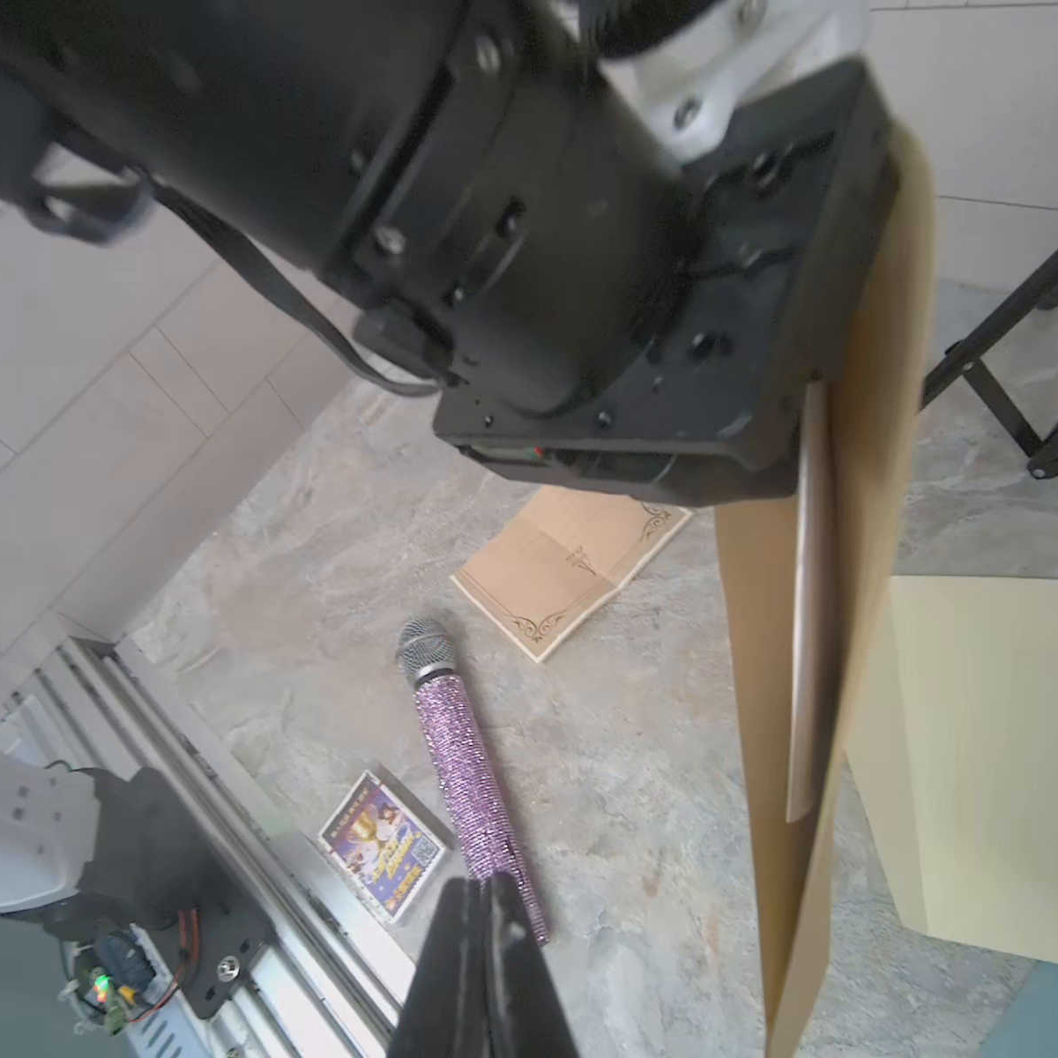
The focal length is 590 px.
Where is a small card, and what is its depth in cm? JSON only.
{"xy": [382, 846], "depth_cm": 43.8}
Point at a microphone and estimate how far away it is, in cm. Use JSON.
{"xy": [470, 787], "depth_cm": 42.0}
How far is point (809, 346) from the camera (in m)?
0.101
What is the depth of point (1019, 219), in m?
0.483
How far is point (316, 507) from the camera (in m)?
0.650
